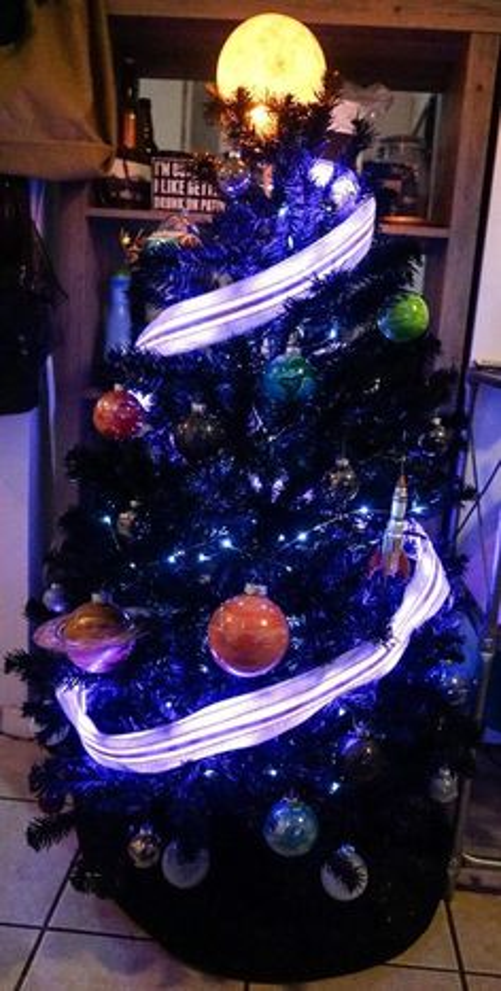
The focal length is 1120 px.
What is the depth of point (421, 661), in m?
1.467
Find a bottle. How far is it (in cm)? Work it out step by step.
Position in the image: (128, 151)
Opposite edges: (126, 206), (130, 60)
Span in pixels = sqrt((130 - 126)^2 + (206 - 60)^2) = 146 px
True span: about 22.6 cm
Depth = focal length * true span / span in pixels = 1120 * 22.6 / 146 = 173.4 cm
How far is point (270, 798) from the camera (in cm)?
137.5
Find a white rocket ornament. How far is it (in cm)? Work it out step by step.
Position in the image: (393, 537)
Opposite edges: (387, 576), (402, 472)
Span in pixels = sqrt((402 - 387)^2 + (576 - 472)^2) = 105 px
True span: about 12.7 cm
Depth = focal length * true span / span in pixels = 1120 * 12.7 / 105 = 135.5 cm
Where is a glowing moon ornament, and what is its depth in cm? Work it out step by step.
Position in the image: (270, 60)
Opposite edges: (219, 58), (323, 60)
Span in pixels = sqrt((323 - 219)^2 + (60 - 58)^2) = 104 px
True span: about 13.6 cm
Depth = focal length * true span / span in pixels = 1120 * 13.6 / 104 = 146.5 cm
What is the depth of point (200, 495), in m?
1.337
